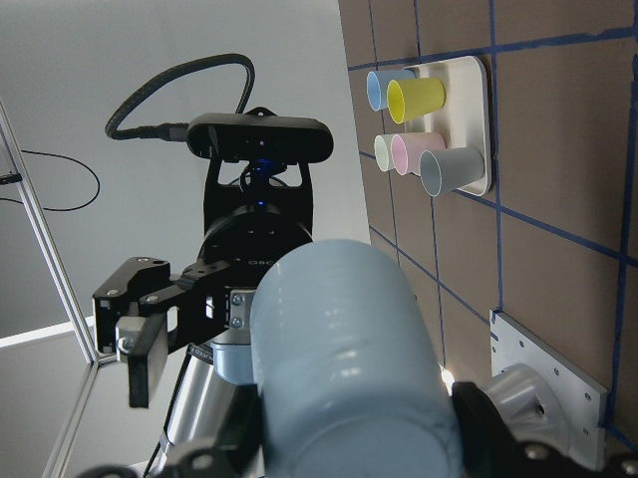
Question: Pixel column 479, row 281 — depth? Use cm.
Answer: 85.6 centimetres

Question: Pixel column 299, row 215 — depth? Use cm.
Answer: 29.8 centimetres

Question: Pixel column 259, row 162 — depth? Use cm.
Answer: 28.3 centimetres

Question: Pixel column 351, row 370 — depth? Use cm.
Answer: 12.8 centimetres

